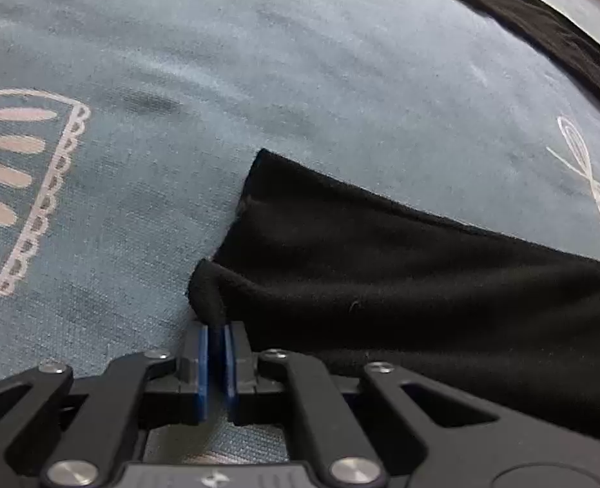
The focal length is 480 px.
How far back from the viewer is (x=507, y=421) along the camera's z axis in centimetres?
7.7

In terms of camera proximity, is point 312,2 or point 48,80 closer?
point 48,80

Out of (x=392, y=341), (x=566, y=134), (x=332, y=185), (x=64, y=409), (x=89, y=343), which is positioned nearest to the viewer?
(x=64, y=409)

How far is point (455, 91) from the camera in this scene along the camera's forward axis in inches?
11.56

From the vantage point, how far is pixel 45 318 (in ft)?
0.496

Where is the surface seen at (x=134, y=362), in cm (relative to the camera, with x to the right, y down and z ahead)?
(-3.6, 2.7, 10.0)

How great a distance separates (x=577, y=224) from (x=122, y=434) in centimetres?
28.8

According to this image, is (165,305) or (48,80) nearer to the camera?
(165,305)

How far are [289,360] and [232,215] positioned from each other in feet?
0.319

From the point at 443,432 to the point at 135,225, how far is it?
143mm

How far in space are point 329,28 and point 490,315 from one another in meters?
0.202

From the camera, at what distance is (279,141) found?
0.222 meters

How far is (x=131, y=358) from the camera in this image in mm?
102

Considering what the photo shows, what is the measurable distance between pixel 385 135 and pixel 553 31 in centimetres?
35.0

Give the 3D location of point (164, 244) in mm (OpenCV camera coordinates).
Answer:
(-52, 0, 180)

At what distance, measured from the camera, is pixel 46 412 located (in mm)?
75

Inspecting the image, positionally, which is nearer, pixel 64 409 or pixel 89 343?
pixel 64 409

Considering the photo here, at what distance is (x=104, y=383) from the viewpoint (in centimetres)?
8.7

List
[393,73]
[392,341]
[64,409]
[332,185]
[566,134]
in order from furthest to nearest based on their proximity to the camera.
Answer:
[566,134]
[393,73]
[332,185]
[392,341]
[64,409]

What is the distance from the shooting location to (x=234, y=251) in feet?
0.604

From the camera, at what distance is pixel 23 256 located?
0.523 ft

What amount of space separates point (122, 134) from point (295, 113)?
86 mm

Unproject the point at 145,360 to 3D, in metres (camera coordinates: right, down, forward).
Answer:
(-0.034, 0.027, 0.103)
